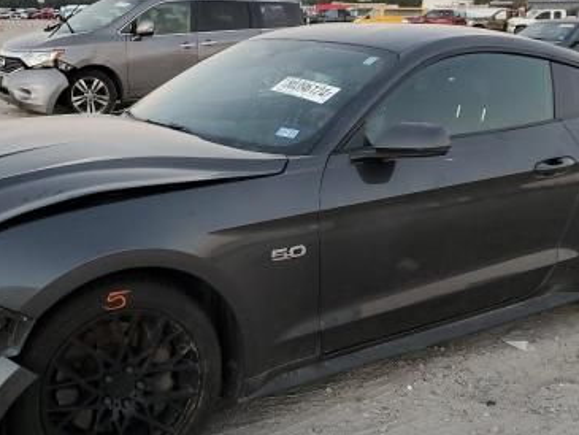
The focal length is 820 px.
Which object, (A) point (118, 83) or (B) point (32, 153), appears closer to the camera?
(B) point (32, 153)

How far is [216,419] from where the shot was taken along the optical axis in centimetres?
320

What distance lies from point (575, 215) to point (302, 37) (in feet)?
4.92

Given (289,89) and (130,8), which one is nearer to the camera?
(289,89)

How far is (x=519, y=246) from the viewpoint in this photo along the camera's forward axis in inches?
143

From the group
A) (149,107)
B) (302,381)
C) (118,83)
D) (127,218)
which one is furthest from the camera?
(118,83)

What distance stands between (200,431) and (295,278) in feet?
2.08

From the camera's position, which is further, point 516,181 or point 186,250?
point 516,181

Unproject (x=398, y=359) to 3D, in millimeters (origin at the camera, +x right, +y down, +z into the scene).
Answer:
(503, 655, 3789)

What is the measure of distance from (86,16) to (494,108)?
8.49 m

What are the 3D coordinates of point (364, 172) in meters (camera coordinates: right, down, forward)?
(0.28, -0.17, 3.08)

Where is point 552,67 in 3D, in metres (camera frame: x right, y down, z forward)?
(1.22, -0.70, 3.91)

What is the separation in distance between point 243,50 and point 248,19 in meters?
7.63

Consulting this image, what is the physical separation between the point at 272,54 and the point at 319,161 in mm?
989

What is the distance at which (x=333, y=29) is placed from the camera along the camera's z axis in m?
3.98

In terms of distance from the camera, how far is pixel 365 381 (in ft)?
11.7

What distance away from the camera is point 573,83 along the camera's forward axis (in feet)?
13.0

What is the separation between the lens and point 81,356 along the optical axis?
2490 mm

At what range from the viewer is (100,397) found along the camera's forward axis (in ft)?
8.39

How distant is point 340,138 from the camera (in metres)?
3.08

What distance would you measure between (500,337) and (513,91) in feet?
3.96

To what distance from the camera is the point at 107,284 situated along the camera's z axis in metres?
2.50

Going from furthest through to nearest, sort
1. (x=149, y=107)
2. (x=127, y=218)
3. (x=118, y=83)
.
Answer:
(x=118, y=83) > (x=149, y=107) > (x=127, y=218)
